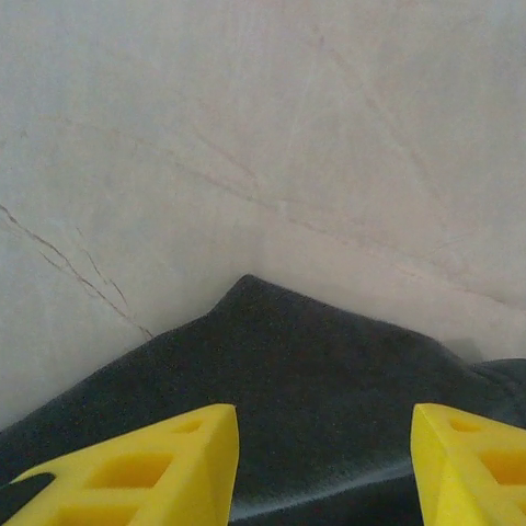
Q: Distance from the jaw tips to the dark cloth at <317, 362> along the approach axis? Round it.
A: 4cm.
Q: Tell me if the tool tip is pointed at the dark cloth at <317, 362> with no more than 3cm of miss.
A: Yes.
